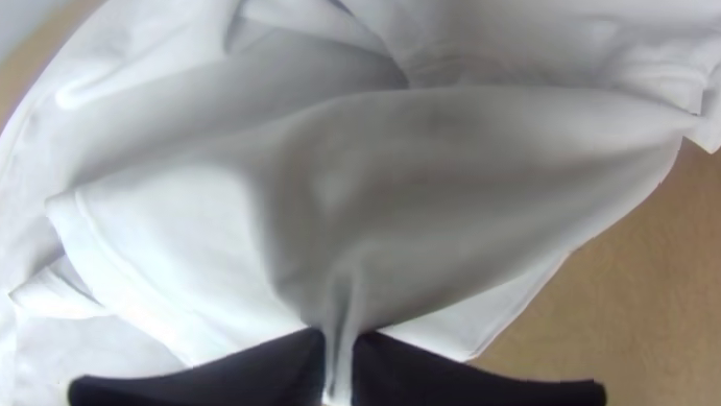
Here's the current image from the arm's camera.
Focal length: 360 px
* **pixel x=517, y=39 camera distance:** 18.4 cm
* **depth reading for pixel x=607, y=375:** 15.0 cm
* **pixel x=344, y=65 range from camera:** 17.2 cm
* **pixel x=91, y=302–pixel x=344, y=65 distance:** 17.2 cm
* **closer one (pixel x=124, y=104, pixel x=59, y=310):** Pixel x=59, y=310
